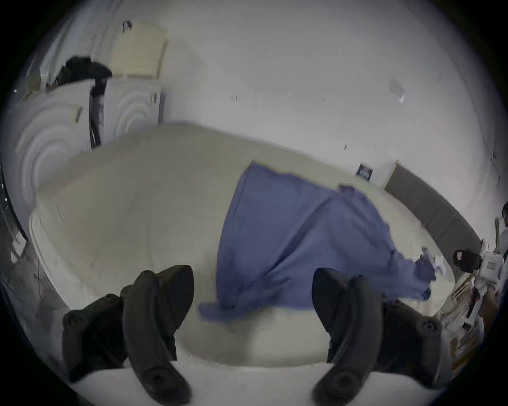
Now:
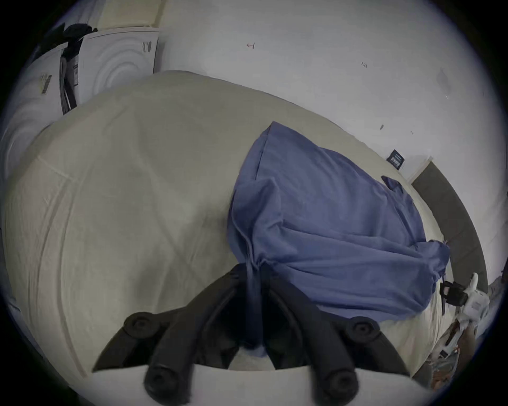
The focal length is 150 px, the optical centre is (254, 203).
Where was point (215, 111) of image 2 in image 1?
[219, 157]
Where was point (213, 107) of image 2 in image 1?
[217, 155]
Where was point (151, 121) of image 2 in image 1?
[186, 162]
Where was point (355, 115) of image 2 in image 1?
[320, 143]
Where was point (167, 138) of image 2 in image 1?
[200, 172]
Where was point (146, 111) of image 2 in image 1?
[177, 156]
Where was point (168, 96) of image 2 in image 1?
[185, 146]
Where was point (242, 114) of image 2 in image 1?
[235, 158]
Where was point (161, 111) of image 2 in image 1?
[188, 157]
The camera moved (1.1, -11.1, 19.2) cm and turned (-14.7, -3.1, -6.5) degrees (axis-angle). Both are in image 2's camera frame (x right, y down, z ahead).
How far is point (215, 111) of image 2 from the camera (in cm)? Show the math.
In image 1: (219, 157)
Lens distortion: too large to triangulate
Depth by eye ≈ 28.1 cm
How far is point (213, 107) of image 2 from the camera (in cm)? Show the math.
In image 1: (217, 155)
Lens distortion: too large to triangulate
Depth by eye ≈ 29.4 cm
